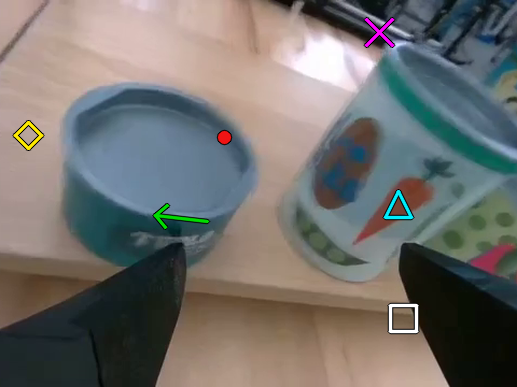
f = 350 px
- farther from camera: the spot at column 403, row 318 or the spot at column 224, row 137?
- the spot at column 403, row 318
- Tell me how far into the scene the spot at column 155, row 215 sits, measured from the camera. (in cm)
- 9.8 centimetres
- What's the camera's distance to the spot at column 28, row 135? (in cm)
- 13.8 centimetres
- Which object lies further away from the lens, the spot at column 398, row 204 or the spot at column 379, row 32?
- the spot at column 379, row 32
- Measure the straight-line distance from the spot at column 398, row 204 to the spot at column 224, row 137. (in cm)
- 6.9 centimetres
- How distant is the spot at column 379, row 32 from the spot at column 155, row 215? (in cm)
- 63.0 centimetres
